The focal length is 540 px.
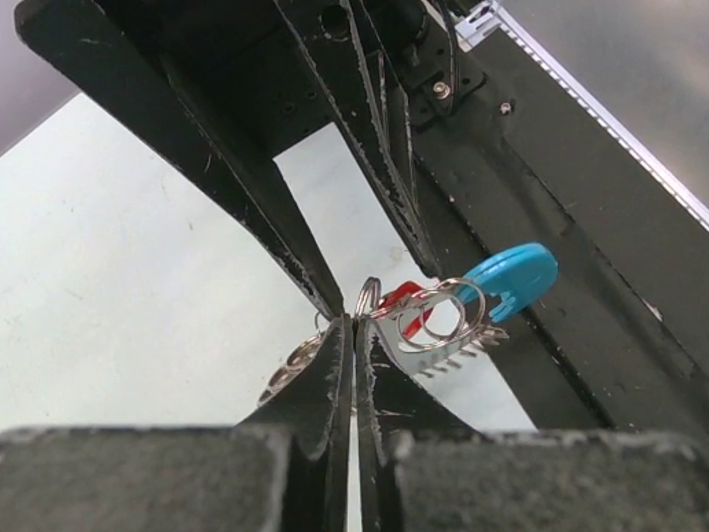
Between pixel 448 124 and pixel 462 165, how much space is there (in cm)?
3.9

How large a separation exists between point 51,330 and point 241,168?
0.464 m

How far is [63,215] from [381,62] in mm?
509

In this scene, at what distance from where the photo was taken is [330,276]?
0.191m

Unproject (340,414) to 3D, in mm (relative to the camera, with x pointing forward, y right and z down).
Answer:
(81, -2, 22)

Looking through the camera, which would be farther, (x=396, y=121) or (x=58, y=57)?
(x=396, y=121)

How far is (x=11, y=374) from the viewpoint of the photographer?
1.764ft

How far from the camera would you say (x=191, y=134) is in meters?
0.161

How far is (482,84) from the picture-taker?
42.0 cm

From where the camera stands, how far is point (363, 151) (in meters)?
0.160

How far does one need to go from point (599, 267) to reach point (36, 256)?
0.555 meters

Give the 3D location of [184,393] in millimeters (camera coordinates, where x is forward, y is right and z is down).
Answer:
(449, -140, 106)

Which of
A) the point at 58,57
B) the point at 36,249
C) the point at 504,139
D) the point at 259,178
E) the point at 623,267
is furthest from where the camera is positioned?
the point at 36,249

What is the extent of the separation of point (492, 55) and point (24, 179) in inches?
21.59

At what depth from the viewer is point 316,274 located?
0.178m

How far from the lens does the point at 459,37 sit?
0.446 metres

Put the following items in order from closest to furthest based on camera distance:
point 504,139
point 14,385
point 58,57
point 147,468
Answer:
point 147,468, point 58,57, point 504,139, point 14,385

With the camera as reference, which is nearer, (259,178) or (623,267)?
(259,178)

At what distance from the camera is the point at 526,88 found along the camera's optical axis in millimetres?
405

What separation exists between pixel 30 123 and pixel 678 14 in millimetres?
757

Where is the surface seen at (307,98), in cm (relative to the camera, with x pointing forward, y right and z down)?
(19.8, -1.8, -6.2)

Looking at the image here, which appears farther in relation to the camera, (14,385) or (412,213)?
(14,385)

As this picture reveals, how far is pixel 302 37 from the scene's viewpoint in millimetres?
145
